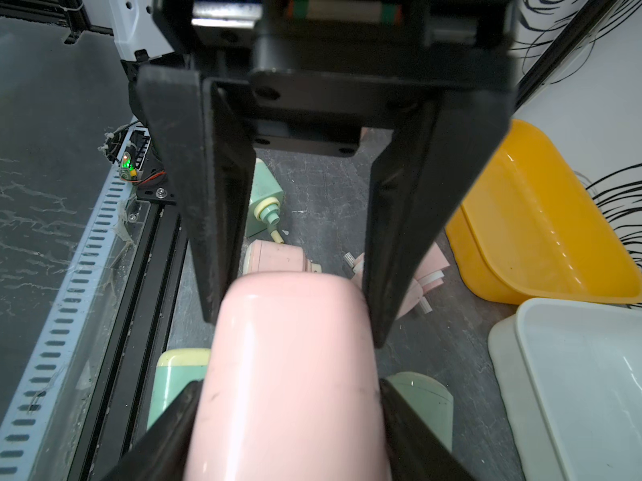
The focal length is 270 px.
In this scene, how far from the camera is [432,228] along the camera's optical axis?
0.274ft

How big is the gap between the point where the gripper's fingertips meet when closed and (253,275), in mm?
41

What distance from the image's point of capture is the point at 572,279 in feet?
1.615

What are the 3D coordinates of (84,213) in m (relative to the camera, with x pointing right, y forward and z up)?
(-0.322, 0.328, 0.034)

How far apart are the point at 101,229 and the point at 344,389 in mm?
394

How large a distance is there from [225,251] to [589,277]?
1.947 ft

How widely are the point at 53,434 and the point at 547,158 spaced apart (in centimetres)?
81.6

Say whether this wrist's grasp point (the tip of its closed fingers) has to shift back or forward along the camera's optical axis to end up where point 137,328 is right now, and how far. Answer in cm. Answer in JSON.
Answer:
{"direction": "forward", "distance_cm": 19.1}

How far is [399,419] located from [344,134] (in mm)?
96

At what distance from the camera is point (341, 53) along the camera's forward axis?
0.071m

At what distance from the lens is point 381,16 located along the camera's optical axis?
0.071 meters

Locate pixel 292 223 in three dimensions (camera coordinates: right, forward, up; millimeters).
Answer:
(-47, 412, 25)

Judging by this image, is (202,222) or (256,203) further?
(256,203)

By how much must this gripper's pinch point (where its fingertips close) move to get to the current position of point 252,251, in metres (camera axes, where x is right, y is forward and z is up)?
(-0.061, 0.181, 0.040)

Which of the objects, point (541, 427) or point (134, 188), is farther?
point (134, 188)

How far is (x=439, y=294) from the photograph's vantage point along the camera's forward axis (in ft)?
1.376

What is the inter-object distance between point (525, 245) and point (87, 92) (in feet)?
2.654

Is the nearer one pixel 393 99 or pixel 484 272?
pixel 393 99

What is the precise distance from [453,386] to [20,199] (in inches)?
23.94

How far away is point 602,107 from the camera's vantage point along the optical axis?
0.612 metres

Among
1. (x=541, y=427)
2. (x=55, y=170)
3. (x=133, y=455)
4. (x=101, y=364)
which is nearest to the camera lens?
(x=133, y=455)

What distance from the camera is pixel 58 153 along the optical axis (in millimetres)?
360

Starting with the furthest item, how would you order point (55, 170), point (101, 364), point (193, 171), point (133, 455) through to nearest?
1. point (55, 170)
2. point (101, 364)
3. point (193, 171)
4. point (133, 455)

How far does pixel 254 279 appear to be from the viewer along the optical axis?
0.305 ft

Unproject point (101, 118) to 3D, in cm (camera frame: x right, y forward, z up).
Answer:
(-37.3, 41.2, 19.3)

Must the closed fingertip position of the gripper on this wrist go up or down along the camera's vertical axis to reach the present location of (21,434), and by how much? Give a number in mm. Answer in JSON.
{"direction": "down", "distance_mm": 118}

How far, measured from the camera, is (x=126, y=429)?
243 millimetres
